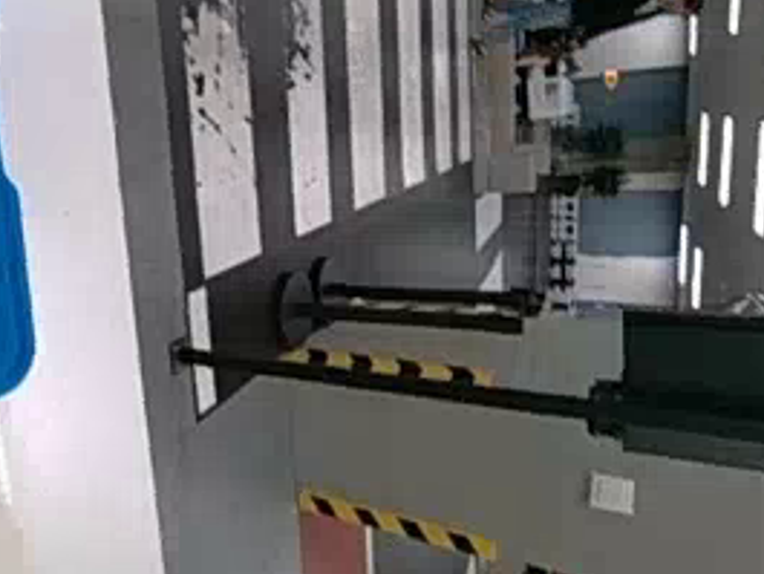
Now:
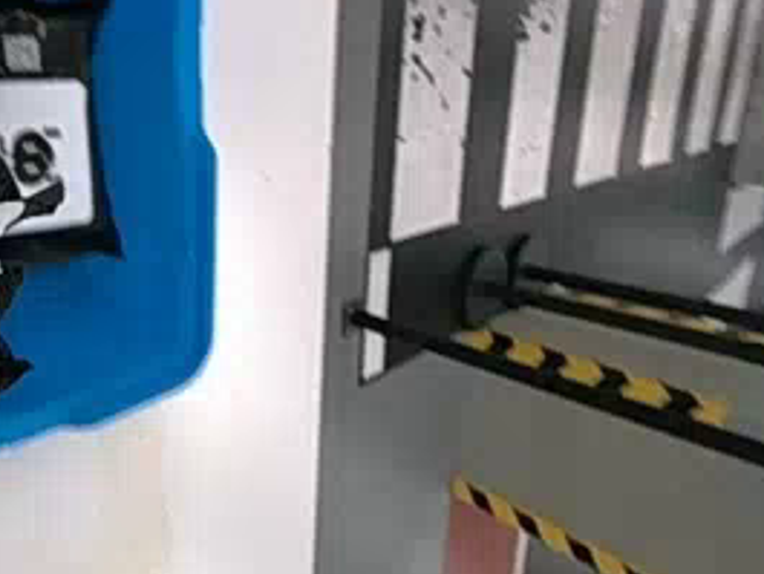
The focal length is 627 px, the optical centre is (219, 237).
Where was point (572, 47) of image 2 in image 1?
[332, 93]
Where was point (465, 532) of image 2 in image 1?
[315, 538]
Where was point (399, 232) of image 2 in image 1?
[211, 270]
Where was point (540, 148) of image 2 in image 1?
[321, 180]
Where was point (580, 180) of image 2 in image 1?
[358, 203]
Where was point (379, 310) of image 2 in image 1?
[203, 344]
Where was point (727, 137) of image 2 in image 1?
[464, 156]
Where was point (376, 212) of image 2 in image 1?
[186, 254]
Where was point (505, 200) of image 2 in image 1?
[299, 228]
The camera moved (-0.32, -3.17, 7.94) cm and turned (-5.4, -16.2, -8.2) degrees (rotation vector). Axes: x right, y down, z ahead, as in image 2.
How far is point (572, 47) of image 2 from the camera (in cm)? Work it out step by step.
Match in image 1: (332, 93)
Lens distortion: small
Without the rotation = (332, 93) rotated by (5.4, 16.2, 8.2) degrees = (564, 44)
Shift in x = 564 - 572 = -8 px, too small to triangulate
Depth: about 255.1 cm
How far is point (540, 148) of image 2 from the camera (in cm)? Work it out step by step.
Match in image 1: (321, 180)
Lens distortion: small
Without the rotation = (321, 180) rotated by (5.4, 16.2, 8.2) degrees = (532, 142)
Shift in x = 532 - 540 = -8 px, too small to triangulate
Depth: about 252.9 cm
